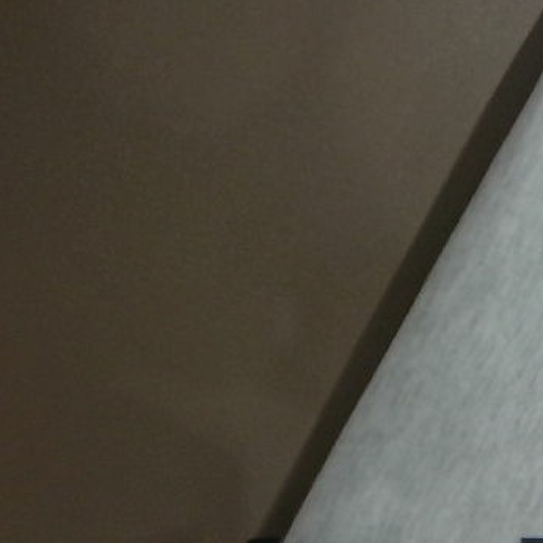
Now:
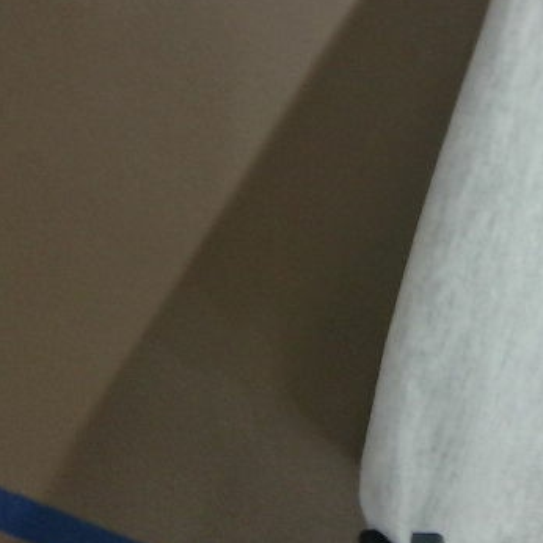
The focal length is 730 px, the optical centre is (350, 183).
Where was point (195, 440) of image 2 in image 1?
out of view
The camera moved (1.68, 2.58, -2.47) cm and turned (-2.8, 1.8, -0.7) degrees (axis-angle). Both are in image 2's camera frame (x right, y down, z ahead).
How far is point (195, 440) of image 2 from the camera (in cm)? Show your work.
Same point in image 1: out of view, so can't triangulate
Depth ~ 19.0 cm
